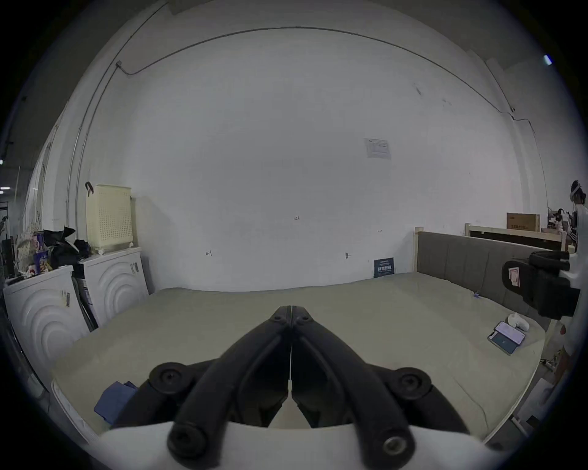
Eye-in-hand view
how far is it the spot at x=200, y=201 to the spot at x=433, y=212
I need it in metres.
1.884 metres
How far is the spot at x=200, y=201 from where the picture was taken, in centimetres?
111.4 centimetres
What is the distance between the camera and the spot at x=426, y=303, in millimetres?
660 millimetres
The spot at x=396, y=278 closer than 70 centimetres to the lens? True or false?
false
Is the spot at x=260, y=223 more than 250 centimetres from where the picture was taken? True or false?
false
